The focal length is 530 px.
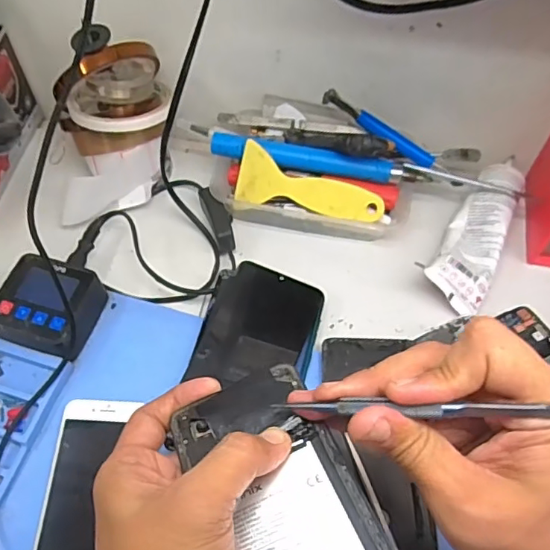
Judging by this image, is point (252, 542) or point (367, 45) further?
point (367, 45)

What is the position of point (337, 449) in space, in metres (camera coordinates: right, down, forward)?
(0.030, 0.083, 0.246)

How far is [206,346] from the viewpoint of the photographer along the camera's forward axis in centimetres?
39.0

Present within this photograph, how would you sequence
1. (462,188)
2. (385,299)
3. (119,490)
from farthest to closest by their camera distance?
(462,188) > (385,299) > (119,490)

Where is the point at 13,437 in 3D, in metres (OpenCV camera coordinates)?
(-0.189, 0.116, 0.359)

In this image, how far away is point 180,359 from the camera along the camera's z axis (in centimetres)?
41.1

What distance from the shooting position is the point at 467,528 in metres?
0.202

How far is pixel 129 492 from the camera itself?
21.8 cm

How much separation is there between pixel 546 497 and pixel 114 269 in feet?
1.218

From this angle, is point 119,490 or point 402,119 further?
point 402,119

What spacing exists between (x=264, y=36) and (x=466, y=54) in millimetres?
160

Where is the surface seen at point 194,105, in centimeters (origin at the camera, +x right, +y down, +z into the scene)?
(-7.7, -15.6, 53.2)

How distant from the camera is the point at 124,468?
0.234 meters

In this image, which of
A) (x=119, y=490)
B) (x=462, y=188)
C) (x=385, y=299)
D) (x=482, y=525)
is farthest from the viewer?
(x=462, y=188)

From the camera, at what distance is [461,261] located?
1.463ft

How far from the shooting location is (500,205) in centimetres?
46.6

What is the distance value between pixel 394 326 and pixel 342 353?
5.7cm

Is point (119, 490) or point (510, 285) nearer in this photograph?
point (119, 490)

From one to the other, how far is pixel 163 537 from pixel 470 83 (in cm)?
43.0

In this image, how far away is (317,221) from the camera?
0.472m

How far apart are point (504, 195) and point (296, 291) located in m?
0.192

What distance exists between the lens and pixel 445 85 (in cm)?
47.9

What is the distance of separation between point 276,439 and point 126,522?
0.259ft
